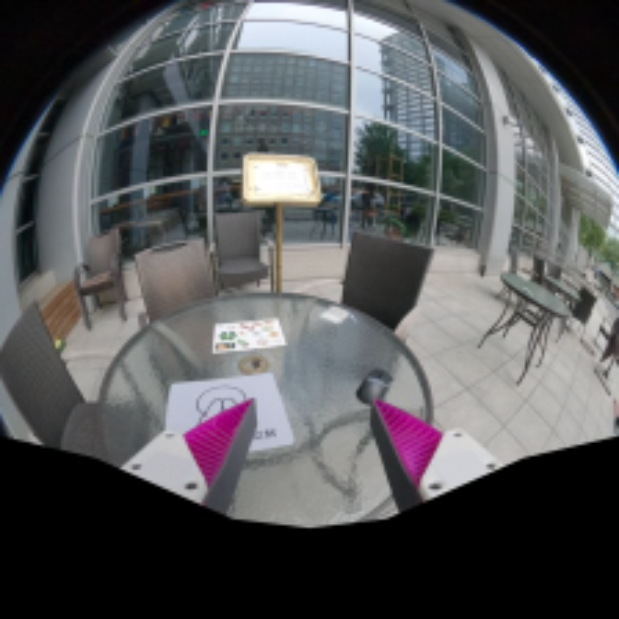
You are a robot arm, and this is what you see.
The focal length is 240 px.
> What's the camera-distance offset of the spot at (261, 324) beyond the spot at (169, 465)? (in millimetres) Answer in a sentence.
The depth of the spot at (261, 324) exceeds that of the spot at (169, 465) by 717 mm.
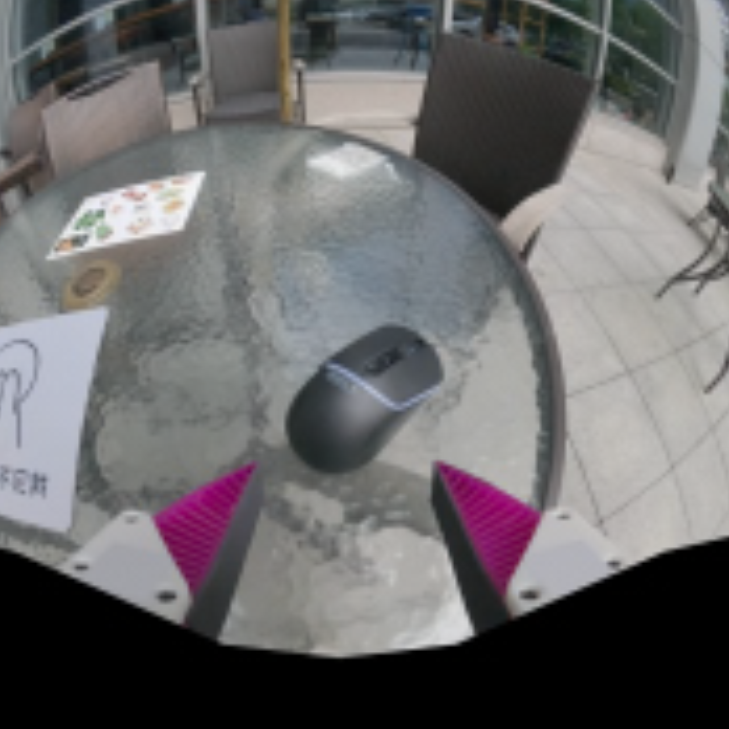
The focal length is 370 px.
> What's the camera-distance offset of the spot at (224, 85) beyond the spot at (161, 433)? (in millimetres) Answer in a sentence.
The depth of the spot at (224, 85) exceeds that of the spot at (161, 433) by 1447 mm.
